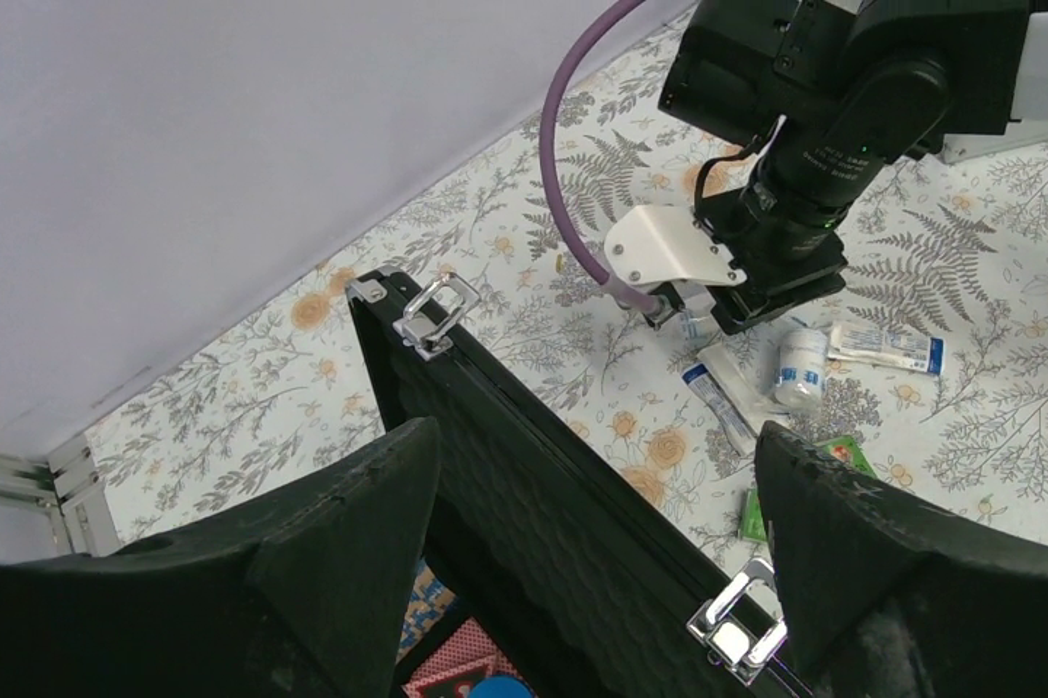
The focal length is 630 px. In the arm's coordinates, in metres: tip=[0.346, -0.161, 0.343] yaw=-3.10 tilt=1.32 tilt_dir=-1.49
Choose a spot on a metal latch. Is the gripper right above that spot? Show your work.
Metal latch: at (415, 327)
Where the gripper would land: (643, 518)
Error right in the picture ~ -0.100 m
Error up in the picture ~ 0.086 m
Picture right, in the arm's axes = (cos(yaw), sin(yaw)) = (cos(-3.10), sin(-3.10)) = (-0.999, -0.042)
Picture up, in the arm's axes = (-sin(yaw), cos(yaw)) = (0.042, -0.999)
Move = error right * picture right + error up * picture up = -0.100 * (-0.999, -0.042) + 0.086 * (0.042, -0.999) = (0.104, -0.082) m
Goal = tip + move = (0.346, -0.161) + (0.104, -0.082) = (0.450, -0.243) m
Distance to move = sqrt(0.104**2 + (-0.082)**2) = 0.132 m
Lined up (within 0.02 m)? 0.132 >= 0.02, so no
